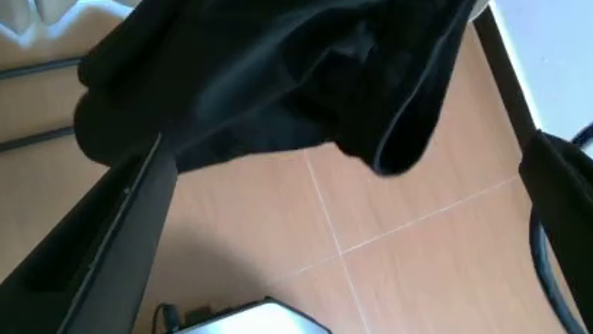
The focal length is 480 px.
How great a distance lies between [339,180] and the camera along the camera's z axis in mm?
1360

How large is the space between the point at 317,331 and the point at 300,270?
286 millimetres

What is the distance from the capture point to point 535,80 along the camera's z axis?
5.125 ft

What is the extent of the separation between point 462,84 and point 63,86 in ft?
4.012

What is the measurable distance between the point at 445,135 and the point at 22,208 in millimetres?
1203

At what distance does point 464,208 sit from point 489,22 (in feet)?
2.226

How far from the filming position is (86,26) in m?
1.204

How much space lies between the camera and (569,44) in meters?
1.428

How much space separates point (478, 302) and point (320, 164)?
660 mm

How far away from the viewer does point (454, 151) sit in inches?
60.59

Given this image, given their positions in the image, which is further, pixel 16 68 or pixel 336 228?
pixel 336 228

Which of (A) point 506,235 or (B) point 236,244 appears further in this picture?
(A) point 506,235

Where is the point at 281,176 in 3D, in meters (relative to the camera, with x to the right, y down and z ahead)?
(-0.041, 0.024, 1.299)

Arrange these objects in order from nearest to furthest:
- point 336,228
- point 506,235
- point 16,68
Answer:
1. point 16,68
2. point 336,228
3. point 506,235

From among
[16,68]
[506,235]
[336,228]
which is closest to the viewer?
[16,68]

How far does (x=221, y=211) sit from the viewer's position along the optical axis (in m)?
1.218

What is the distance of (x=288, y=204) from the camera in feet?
4.227

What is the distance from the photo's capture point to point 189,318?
1131 millimetres

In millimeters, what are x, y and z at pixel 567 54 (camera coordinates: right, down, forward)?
(839, -350, 1436)

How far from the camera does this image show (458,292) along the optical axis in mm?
1427

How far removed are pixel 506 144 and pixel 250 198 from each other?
946mm

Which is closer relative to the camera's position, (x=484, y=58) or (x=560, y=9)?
(x=560, y=9)

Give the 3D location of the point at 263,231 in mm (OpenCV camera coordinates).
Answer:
(-85, 167, 1247)
